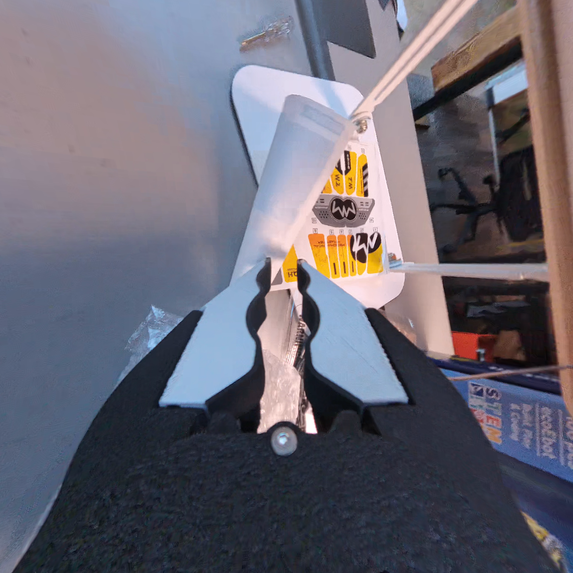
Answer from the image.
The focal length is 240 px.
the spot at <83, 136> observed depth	126 mm
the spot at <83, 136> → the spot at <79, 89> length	25 mm
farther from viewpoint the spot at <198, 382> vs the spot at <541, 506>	the spot at <541, 506>
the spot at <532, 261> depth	1333 mm
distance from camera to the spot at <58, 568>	37 mm
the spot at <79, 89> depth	126 mm
